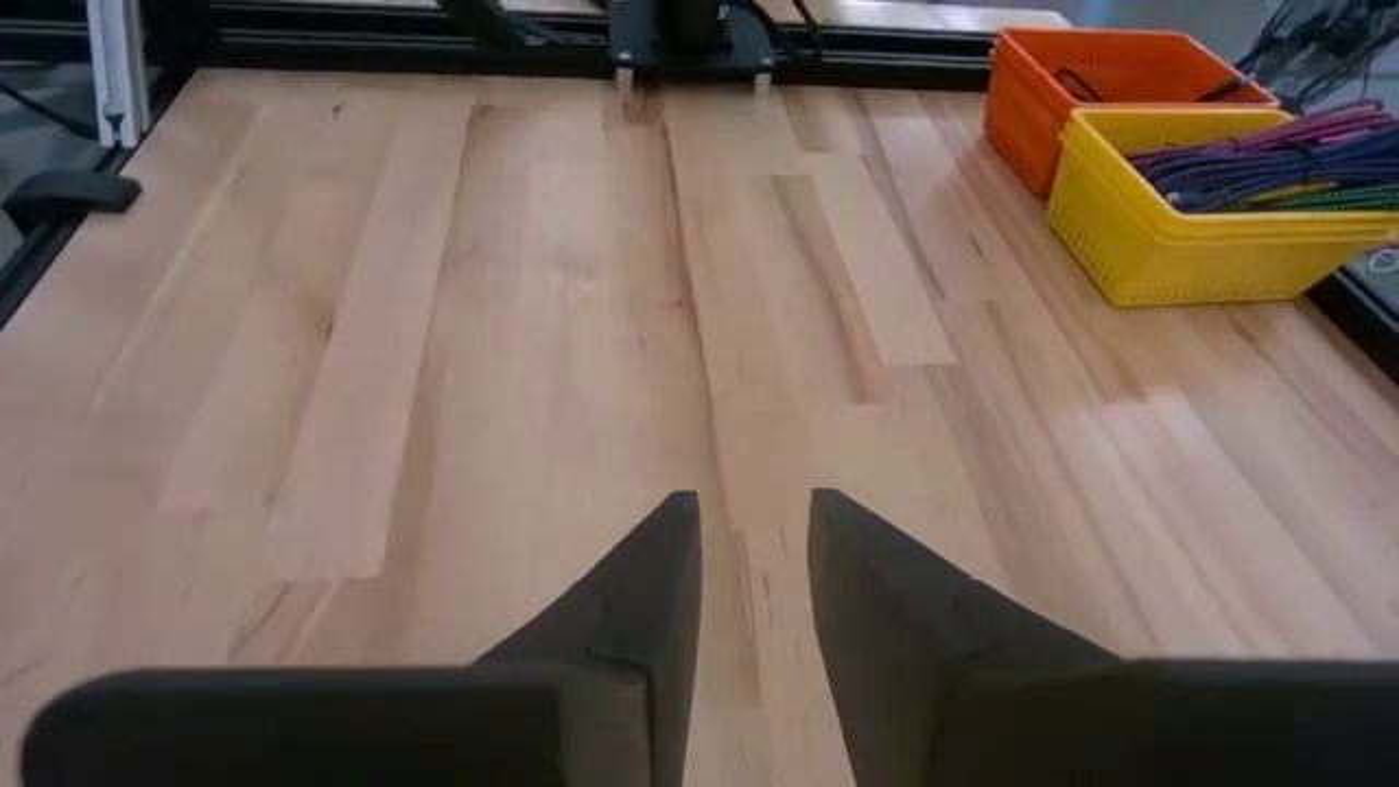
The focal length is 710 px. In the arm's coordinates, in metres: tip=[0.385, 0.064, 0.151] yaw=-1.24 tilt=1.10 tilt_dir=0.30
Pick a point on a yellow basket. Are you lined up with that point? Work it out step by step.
Yellow basket: at (1164, 254)
Going straight down, the gripper lands: below the image
Error right in the image ≈ 0.245 m
Error up in the image ≈ 0.250 m
Image right, in the arm's axes = (cos(yaw), sin(yaw)) = (cos(-1.24), sin(-1.24)) = (0.325, -0.946)
Image up, in the arm's axes = (-sin(yaw), cos(yaw)) = (0.946, 0.325)
Move = error right × image right + error up × image up = 0.245 × (0.325, -0.946) + 0.250 × (0.946, 0.325) = (0.316, -0.151) m
Goal = tip + move = (0.385, 0.064) + (0.316, -0.151) = (0.701, -0.087) m
Distance to move = √(0.316² + (-0.151)²) = 0.350 m
Lined up (within 0.02 m)? 0.350 ≥ 0.02, so no
